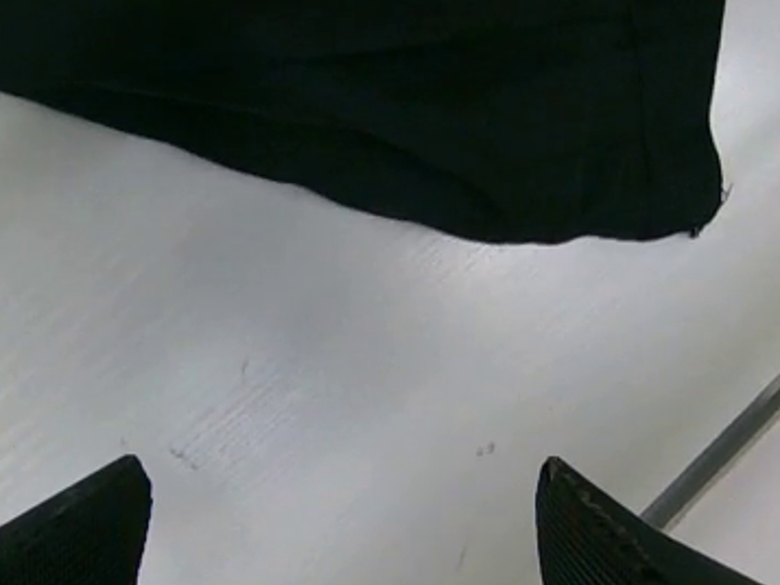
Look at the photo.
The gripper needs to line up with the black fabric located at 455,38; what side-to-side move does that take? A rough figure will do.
0.03 m right

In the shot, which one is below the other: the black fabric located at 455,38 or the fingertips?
The fingertips

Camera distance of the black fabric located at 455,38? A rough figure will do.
About 0.29 m

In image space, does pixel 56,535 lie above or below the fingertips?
Below

